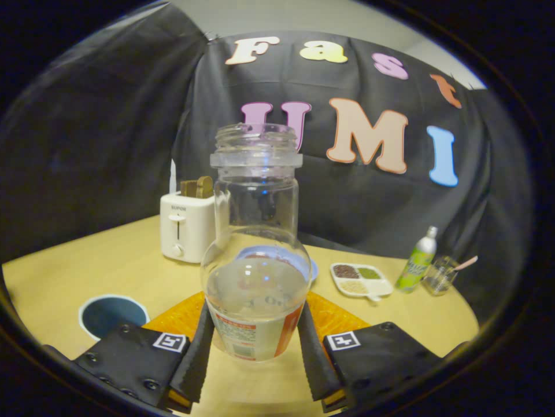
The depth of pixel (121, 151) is 54 cm.
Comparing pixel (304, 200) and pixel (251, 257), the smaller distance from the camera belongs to pixel (251, 257).
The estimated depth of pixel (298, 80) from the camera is 71 cm.
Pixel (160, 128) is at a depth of 72 cm.
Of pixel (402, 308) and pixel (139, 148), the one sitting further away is pixel (139, 148).
